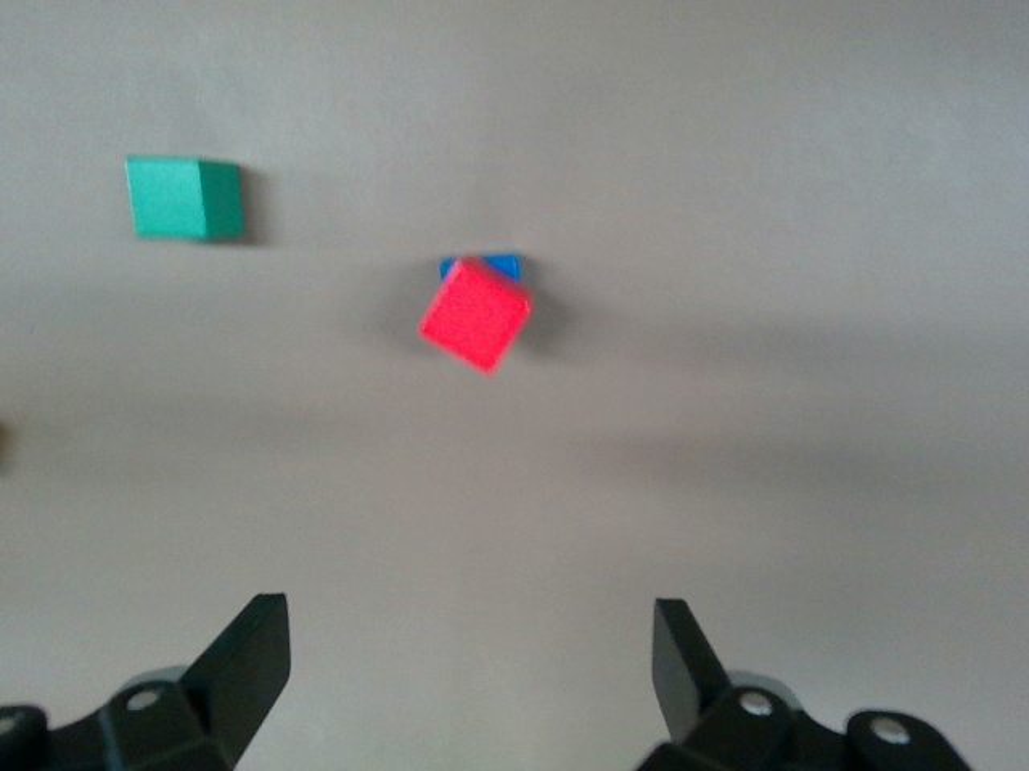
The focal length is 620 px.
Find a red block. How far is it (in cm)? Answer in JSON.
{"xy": [475, 314], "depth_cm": 35.1}
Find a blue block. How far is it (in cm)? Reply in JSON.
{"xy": [510, 265], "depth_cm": 39.5}
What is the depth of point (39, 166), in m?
0.433
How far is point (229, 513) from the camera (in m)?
0.504
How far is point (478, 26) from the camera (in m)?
0.397
